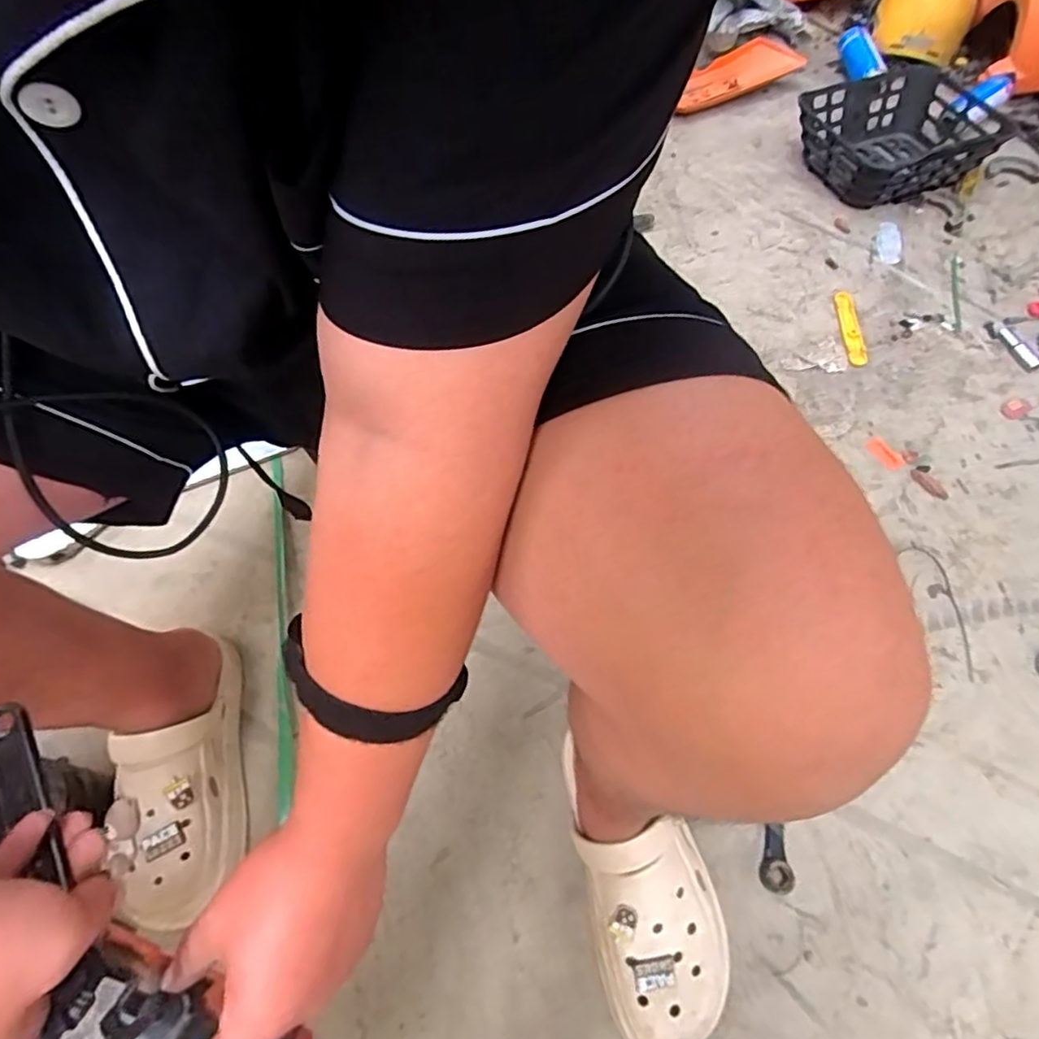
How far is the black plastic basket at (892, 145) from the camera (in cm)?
112.2
